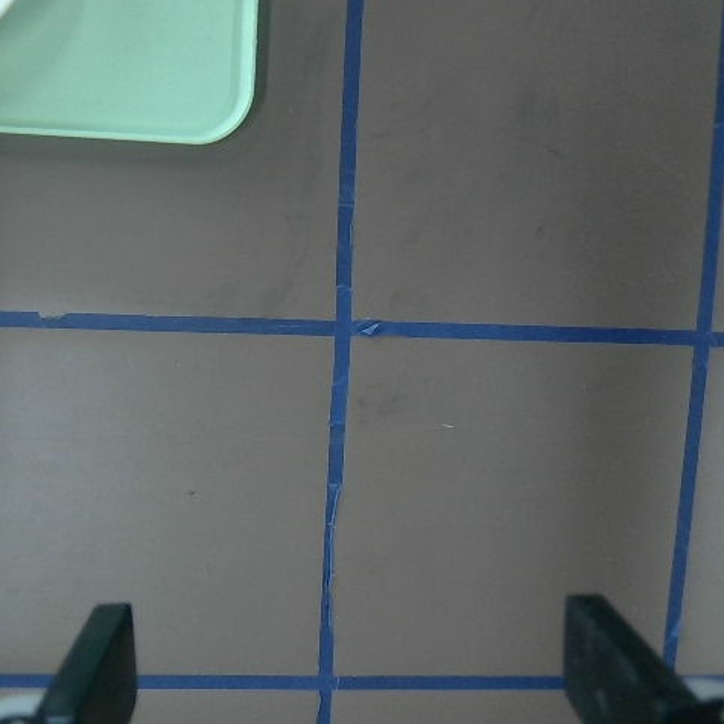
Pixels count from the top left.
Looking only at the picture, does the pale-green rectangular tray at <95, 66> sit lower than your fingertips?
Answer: No
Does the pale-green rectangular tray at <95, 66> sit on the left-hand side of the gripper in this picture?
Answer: Yes
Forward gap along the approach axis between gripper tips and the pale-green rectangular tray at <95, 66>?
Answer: 28.0 centimeters
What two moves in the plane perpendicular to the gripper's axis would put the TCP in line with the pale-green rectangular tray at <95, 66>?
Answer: 13.2 centimeters left; 20.5 centimeters up
